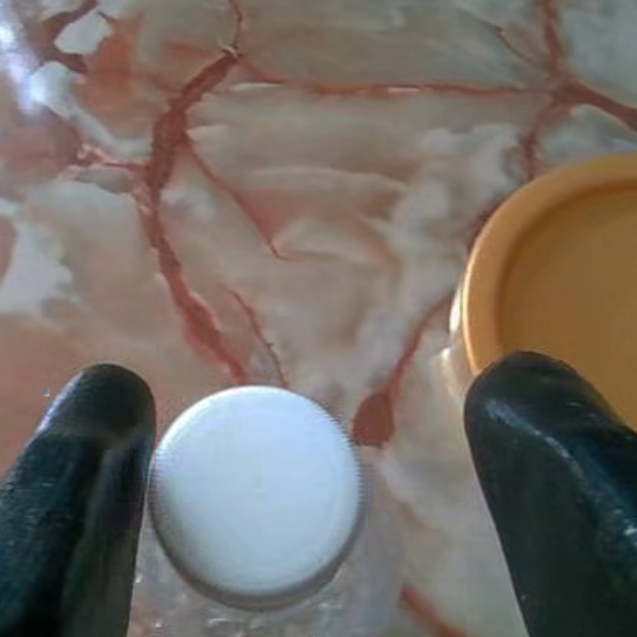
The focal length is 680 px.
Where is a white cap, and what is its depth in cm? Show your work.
Pixel: (256, 493)
Edge pixels: (207, 397), (305, 593)
Apparent size = sqrt((305 - 207)^2 + (593 - 397)^2) = 219 px
Physical size: about 3.2 cm
Depth = focal length * physical size / apparent size = 680 * 3.2 / 219 = 9.9 cm
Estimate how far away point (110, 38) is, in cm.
31.4
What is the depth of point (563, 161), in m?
0.283
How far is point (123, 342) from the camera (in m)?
0.242
